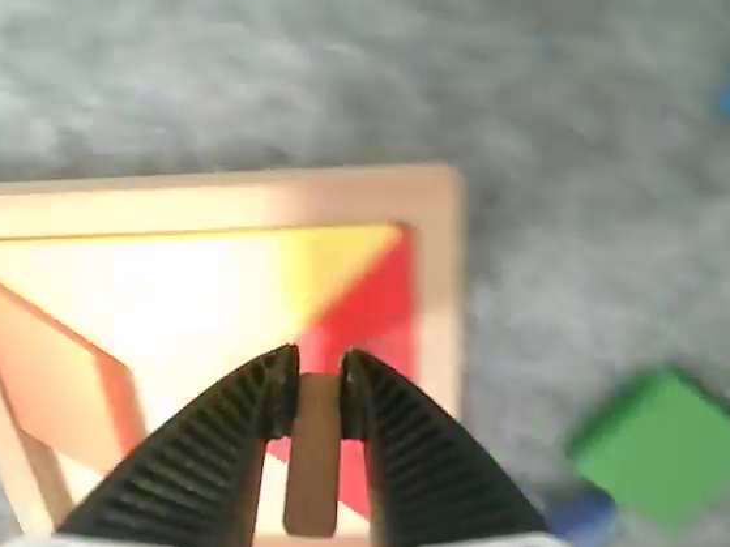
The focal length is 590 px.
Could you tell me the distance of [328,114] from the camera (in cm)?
12.6

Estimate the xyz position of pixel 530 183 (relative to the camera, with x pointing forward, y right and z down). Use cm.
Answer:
(13.4, 3.7, -2.0)

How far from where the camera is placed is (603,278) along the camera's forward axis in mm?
145

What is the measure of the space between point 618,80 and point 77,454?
0.167m

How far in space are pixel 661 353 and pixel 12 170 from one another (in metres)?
0.163

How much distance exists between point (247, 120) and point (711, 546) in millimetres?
183

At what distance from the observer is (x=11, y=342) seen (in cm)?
14.6

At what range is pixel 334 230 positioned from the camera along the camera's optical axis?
13.0 centimetres

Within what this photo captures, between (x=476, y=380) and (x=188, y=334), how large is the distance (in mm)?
75

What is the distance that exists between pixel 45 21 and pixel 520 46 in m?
0.097

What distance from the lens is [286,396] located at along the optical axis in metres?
0.111

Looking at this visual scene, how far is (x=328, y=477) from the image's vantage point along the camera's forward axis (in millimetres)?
106

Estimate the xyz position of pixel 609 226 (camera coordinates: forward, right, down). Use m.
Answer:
(0.139, 0.056, -0.011)

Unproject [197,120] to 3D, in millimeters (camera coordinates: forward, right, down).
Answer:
(127, -36, -33)

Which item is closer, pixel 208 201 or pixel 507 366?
pixel 208 201

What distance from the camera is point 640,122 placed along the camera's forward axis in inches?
5.01

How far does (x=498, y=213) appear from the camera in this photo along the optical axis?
0.137 meters

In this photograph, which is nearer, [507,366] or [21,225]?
[21,225]

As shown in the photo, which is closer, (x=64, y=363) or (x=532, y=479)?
(x=64, y=363)

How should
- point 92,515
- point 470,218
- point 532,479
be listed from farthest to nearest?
point 532,479
point 470,218
point 92,515

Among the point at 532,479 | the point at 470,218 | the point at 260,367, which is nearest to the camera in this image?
the point at 260,367

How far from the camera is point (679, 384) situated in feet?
0.495

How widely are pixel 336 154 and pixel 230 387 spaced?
5.5 cm
